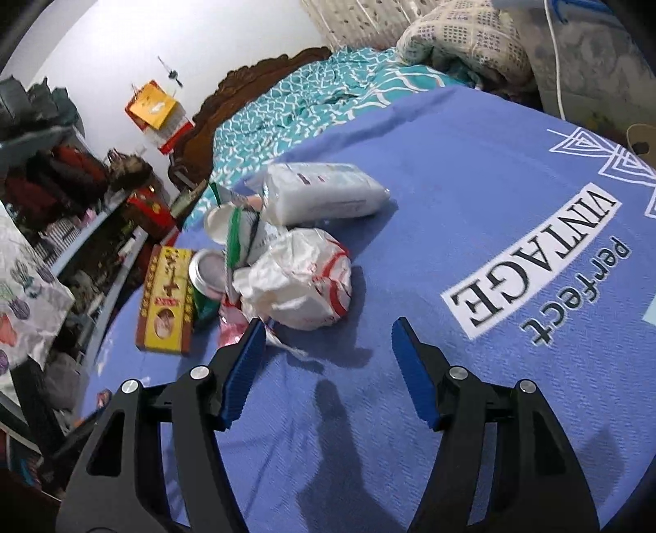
Q: distance camera point [395, 222]
A) 20.8 cm
B) 12.8 cm
A: A)
Q: How much more remote from the camera is point [418, 325] than point [255, 323]?
A) 2.5 cm
B) 4.0 cm
A: A)
Q: what depth is point [214, 87] at
A) 329.7 cm
B) 161.1 cm
A: B)
Q: Say whether point [268, 77] is located less than 400 cm from the camera that shot this.
A) Yes
B) No
A: A)
Q: Depth-wise, which is further back, point [518, 214] or point [113, 213]?
A) point [113, 213]
B) point [518, 214]
A: A)
Q: distance point [395, 222] and point [214, 87]
A) 148.9 cm
B) 228.0 cm
A: B)
